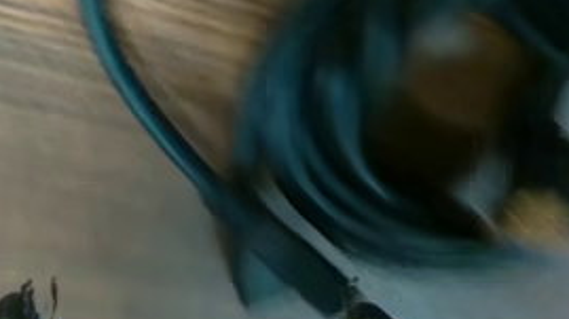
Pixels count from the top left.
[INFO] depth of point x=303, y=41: 159 millimeters
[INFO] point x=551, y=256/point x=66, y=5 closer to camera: point x=66, y=5
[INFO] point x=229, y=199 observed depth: 181 millimeters
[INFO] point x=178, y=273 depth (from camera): 191 millimeters
